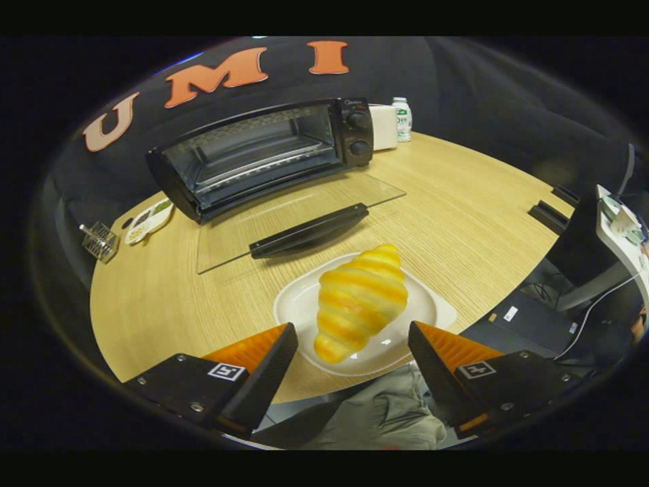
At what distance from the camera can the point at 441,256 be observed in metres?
0.259

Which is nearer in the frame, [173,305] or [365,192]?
[173,305]

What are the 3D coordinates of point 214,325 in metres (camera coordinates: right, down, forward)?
(-0.150, 0.120, 0.250)

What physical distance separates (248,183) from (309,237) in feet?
0.713

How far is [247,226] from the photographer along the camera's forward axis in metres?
0.362

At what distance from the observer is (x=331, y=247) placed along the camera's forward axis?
0.310m

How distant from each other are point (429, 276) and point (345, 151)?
30.0 centimetres

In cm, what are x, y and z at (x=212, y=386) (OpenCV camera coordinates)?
(-4.9, 6.5, 6.3)

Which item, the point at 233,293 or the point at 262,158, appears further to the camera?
the point at 262,158

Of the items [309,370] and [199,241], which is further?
[199,241]

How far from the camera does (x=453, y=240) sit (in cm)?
27.6

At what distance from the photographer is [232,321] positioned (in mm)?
251

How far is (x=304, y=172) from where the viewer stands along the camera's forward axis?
403 millimetres

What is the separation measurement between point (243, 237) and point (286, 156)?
199 millimetres

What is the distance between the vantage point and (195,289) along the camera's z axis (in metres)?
0.292

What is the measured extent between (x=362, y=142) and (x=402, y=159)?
0.136 meters

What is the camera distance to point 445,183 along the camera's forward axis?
0.381 meters

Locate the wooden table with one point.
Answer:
(469, 222)

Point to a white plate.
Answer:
(294, 304)
